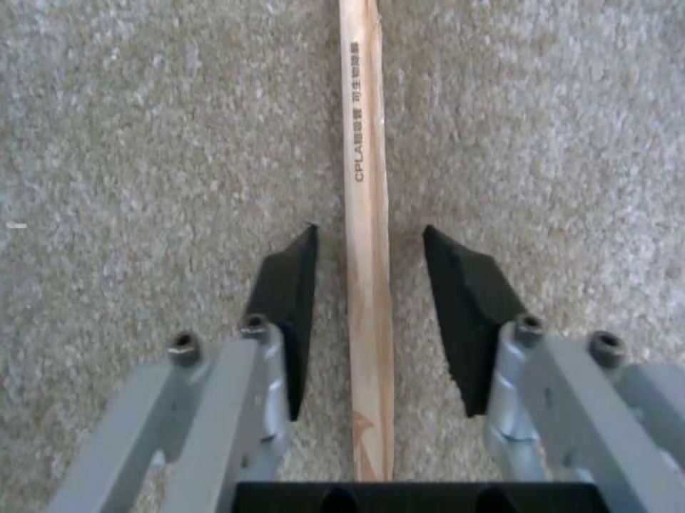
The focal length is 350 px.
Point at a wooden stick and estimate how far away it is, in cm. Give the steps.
Location: (364, 143)
Edges: (345, 241), (388, 239)
Size in the image = √((388 − 345)² + (241 − 239)²) = 43 px
True size ≈ 1.5 cm
Distance from the camera = focal length × true size / size in the image = 350 × 1.5 / 43 = 12.2 cm
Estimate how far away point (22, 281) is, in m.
0.126
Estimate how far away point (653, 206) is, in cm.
14.0
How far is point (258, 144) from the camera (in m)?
0.132
